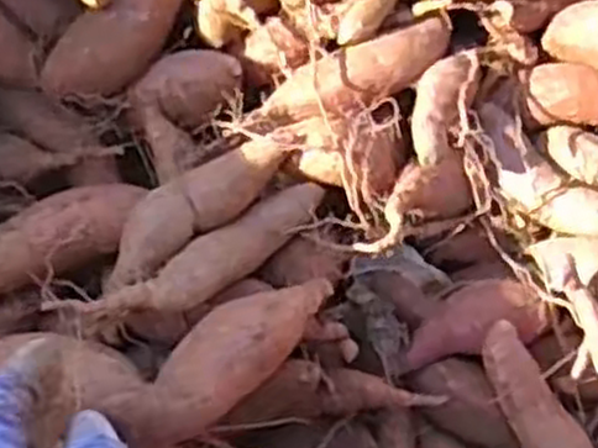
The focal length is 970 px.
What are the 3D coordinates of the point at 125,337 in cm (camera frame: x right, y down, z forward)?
(-9.6, 6.4, 54.8)

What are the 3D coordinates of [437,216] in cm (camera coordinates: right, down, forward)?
(8.2, -0.4, 56.7)

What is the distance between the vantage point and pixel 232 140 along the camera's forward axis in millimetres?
543

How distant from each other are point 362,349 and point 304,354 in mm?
39

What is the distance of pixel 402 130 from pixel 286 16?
0.11 m

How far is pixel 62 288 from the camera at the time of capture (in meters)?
0.56

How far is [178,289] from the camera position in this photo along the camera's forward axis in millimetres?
506

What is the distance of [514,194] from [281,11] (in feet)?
0.60

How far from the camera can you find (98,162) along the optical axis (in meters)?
0.60

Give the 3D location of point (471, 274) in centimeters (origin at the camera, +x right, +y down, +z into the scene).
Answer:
(10.8, 3.2, 60.1)

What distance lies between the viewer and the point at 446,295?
1.886 ft

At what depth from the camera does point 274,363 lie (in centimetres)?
50.3

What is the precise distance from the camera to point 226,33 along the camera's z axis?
0.61m

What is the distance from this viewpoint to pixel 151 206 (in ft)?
1.73

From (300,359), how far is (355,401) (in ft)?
0.13

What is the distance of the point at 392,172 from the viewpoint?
1.836 feet

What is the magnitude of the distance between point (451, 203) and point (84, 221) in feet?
0.69
